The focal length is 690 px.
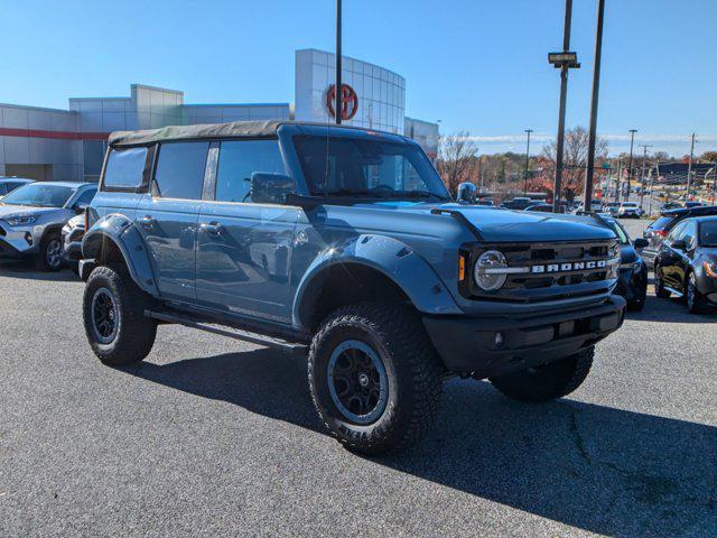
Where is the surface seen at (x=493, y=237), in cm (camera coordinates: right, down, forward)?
(76, -18, 389)

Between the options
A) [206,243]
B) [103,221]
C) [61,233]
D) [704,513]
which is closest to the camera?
[704,513]

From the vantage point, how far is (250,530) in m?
3.33

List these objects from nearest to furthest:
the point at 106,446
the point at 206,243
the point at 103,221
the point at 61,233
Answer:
the point at 106,446 < the point at 206,243 < the point at 103,221 < the point at 61,233

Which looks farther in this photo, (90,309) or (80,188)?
(80,188)

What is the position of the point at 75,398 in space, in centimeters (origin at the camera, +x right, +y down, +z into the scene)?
(-220, 101, 536)

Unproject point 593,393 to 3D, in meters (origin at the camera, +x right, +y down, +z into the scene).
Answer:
(1.94, 1.03, 5.70)

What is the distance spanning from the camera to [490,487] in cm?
389

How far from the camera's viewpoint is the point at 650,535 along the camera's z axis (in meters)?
3.35

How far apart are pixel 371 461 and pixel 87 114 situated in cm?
4359

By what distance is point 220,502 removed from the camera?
3.62 meters

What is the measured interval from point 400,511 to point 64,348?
4786 millimetres

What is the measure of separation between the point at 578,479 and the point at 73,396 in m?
3.80

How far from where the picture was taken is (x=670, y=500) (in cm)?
373

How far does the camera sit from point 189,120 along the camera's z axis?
43.2m

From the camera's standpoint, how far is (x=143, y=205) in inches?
239

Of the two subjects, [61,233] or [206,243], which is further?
[61,233]

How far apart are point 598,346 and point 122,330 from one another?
191 inches

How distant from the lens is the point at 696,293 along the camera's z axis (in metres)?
10.0

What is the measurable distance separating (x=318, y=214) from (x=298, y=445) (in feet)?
4.96

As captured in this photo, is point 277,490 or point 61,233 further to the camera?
point 61,233

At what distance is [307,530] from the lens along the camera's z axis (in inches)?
132

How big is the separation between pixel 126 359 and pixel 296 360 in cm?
160
